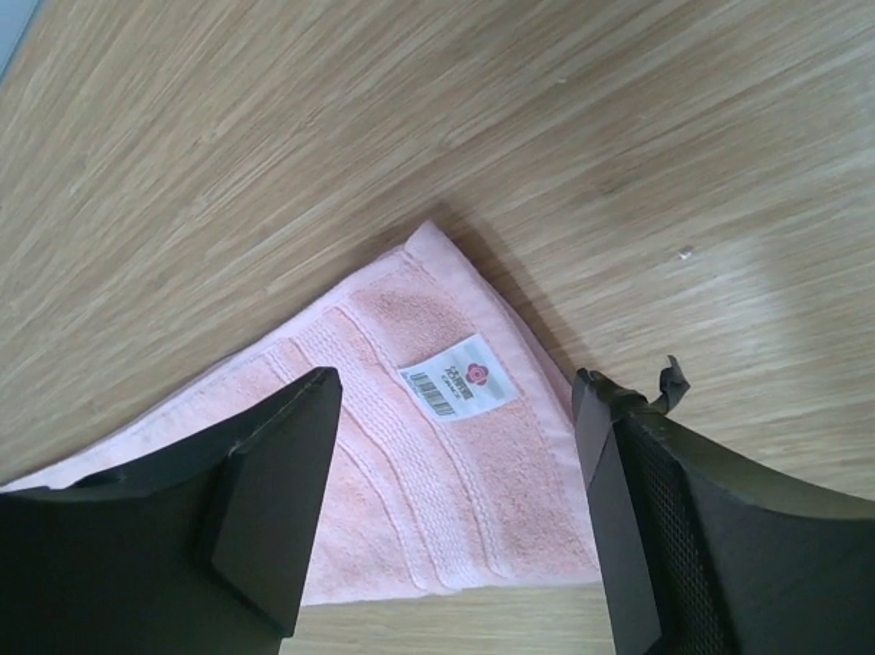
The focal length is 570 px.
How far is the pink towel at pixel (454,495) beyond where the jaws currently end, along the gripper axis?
1.0 in
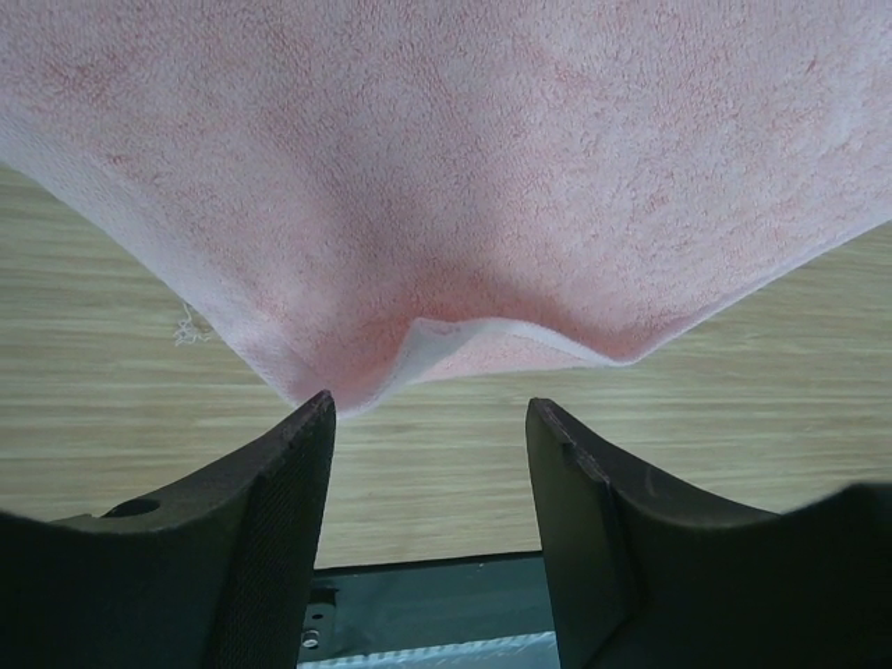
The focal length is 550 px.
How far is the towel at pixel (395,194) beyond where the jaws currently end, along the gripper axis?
2.3 in
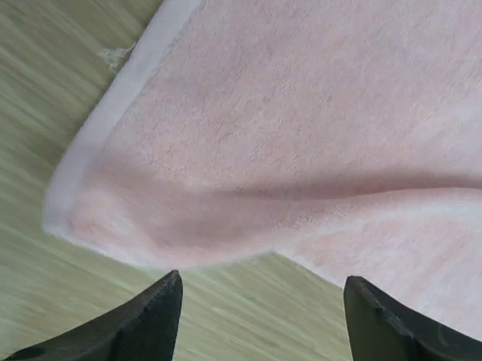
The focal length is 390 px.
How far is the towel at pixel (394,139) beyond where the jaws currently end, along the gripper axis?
6.4 in
